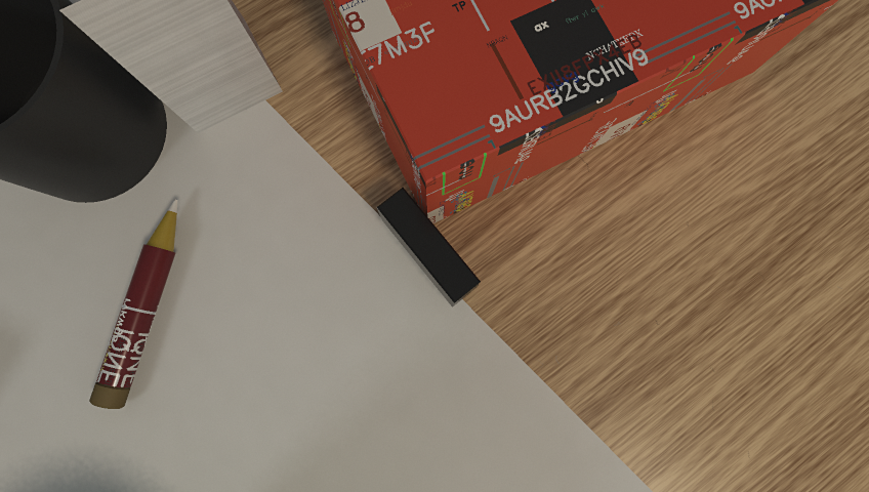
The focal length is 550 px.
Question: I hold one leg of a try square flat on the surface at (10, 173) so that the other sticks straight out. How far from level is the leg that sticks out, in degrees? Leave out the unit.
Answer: 2

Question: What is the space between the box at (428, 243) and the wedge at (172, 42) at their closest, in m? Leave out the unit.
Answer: 0.089

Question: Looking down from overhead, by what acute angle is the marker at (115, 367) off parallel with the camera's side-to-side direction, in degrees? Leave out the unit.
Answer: 76

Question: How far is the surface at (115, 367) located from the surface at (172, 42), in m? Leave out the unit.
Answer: 0.148

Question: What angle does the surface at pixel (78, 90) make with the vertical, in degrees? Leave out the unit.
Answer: 1

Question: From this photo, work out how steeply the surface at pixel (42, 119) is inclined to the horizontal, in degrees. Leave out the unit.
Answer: 89

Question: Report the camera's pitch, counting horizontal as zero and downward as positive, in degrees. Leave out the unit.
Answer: 80

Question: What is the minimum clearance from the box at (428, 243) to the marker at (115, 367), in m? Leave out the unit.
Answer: 0.101

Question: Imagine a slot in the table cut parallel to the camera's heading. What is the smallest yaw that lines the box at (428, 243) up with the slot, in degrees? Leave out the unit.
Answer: 39

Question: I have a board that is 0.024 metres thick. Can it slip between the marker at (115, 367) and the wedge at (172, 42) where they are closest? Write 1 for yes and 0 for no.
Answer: 1

